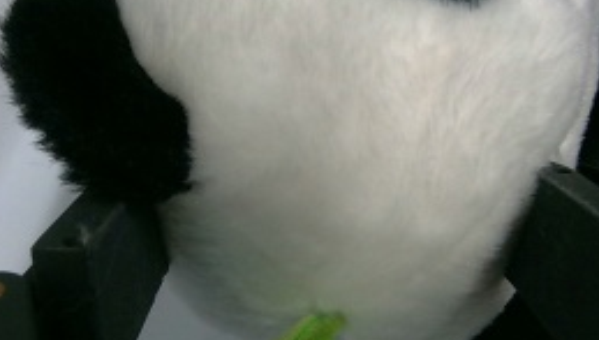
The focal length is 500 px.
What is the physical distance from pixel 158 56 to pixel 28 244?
0.15m

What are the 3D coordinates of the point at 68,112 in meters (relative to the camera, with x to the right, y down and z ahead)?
(-0.033, -0.008, 0.071)

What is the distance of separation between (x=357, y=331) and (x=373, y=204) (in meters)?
0.03

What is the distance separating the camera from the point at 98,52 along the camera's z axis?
2.77 inches

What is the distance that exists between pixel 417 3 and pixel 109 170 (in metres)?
0.05

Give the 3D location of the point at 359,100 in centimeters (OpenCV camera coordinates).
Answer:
(0.8, -0.9, 6.7)

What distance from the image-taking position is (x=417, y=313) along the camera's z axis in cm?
8.6

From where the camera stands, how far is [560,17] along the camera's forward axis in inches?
2.84

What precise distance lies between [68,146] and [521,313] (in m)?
0.08

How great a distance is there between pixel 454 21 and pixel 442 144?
0.055ft

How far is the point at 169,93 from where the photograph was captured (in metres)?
0.07

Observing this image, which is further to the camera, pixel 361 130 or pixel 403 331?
pixel 403 331

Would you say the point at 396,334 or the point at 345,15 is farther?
the point at 396,334

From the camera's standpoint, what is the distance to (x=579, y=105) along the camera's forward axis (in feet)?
0.25

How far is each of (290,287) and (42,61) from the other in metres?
0.05

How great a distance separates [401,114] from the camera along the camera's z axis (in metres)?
0.07

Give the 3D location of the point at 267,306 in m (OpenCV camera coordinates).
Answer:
(-0.006, 0.023, 0.087)

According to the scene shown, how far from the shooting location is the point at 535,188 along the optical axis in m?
0.08

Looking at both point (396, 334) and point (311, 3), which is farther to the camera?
point (396, 334)

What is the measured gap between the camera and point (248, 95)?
0.07 metres

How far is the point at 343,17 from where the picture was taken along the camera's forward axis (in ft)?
0.22
